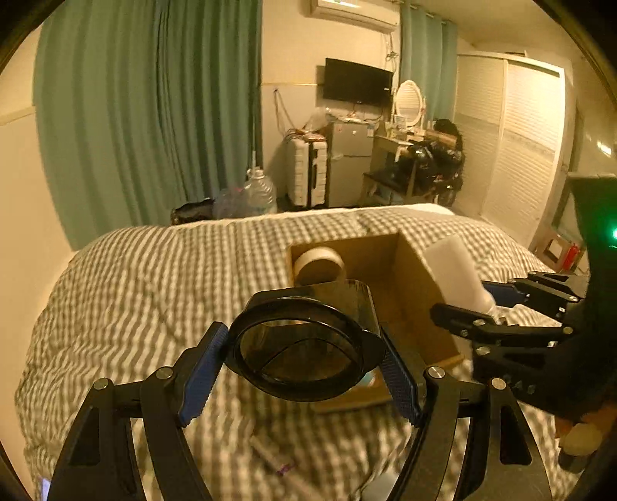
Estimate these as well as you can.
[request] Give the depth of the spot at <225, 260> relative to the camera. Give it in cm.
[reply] 46.1 cm.
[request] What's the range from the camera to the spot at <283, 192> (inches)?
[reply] 93.6 in.
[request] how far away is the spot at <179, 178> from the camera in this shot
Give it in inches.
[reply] 77.8 in.
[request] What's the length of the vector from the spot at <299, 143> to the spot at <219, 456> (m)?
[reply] 1.924 m.
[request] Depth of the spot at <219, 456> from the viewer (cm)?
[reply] 17.2 cm.
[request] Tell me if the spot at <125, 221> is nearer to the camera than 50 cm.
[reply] No.
